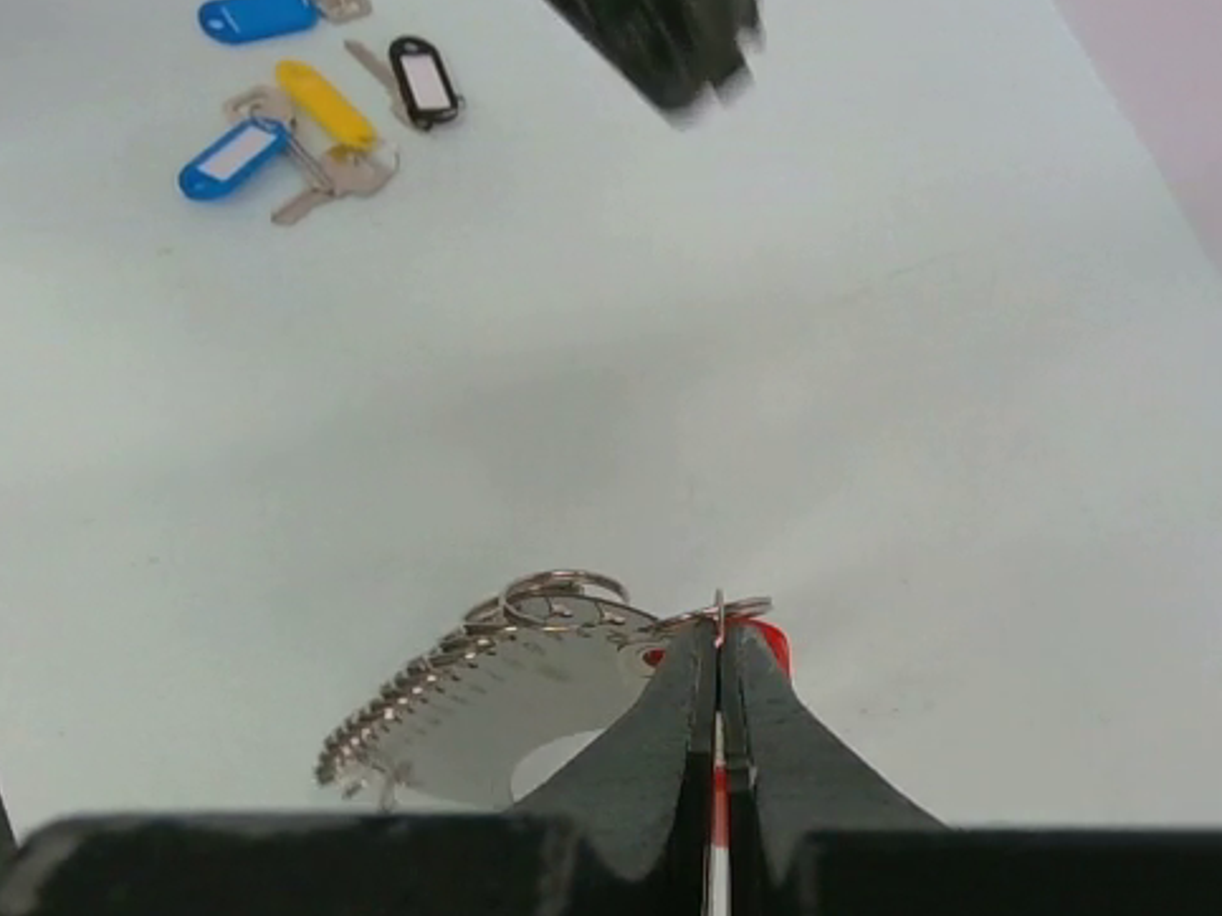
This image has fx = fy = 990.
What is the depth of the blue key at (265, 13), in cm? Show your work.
Actual span ≈ 4.5 cm
Endpoints: (202, 26), (311, 4)
Apparent span = sqrt((311 - 202)^2 + (26 - 4)^2) = 111 px
Depth = focal length * actual span / apparent span = 990 * 4.5 / 111 = 40.1 cm
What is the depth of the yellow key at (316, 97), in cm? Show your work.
Actual span ≈ 4.8 cm
Endpoints: (282, 64), (370, 148)
Apparent span = sqrt((370 - 282)^2 + (148 - 64)^2) = 122 px
Depth = focal length * actual span / apparent span = 990 * 4.8 / 122 = 39.0 cm
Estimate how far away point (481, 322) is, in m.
0.40
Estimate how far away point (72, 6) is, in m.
0.38
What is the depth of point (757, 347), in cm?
45.8
